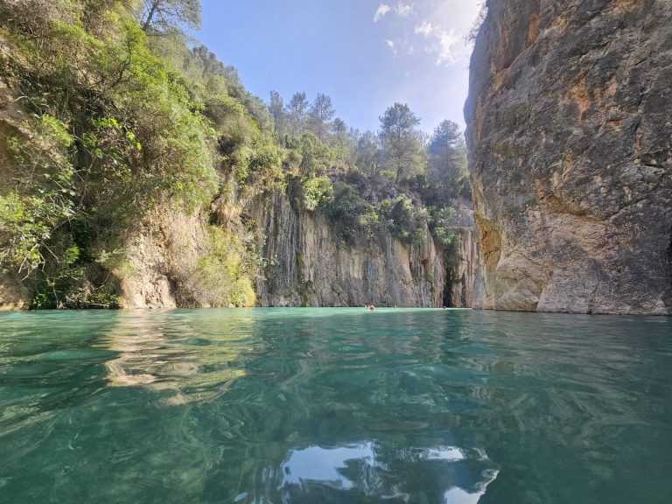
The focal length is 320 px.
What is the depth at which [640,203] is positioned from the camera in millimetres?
7906

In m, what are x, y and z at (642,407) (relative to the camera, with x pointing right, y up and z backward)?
(1.48, -0.75, -1.56)

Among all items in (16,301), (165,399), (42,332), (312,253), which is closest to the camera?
(165,399)

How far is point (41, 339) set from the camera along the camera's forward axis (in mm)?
3299

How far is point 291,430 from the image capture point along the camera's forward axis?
133 centimetres

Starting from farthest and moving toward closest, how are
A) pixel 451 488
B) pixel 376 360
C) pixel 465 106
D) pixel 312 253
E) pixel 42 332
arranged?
pixel 312 253 → pixel 465 106 → pixel 42 332 → pixel 376 360 → pixel 451 488

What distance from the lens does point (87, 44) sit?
8.41 meters

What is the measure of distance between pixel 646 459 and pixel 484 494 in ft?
2.10

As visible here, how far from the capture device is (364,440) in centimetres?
125

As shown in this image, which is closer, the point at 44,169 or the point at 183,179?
the point at 44,169

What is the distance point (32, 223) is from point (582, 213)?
13699 mm

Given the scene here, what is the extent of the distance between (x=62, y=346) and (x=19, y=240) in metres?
6.04

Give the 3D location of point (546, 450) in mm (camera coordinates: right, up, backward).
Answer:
(760, -715, -1168)

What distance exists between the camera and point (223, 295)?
1378 cm

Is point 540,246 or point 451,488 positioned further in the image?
point 540,246

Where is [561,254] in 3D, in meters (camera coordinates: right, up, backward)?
(6.53, -0.06, -9.38)

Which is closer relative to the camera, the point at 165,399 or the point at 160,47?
the point at 165,399

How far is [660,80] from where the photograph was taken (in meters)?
7.77

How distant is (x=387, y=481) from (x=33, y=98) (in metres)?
11.4

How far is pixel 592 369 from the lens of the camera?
7.40 ft

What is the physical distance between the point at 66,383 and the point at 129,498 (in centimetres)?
136

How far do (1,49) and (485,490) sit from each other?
1229 centimetres

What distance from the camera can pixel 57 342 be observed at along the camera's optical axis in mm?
3170
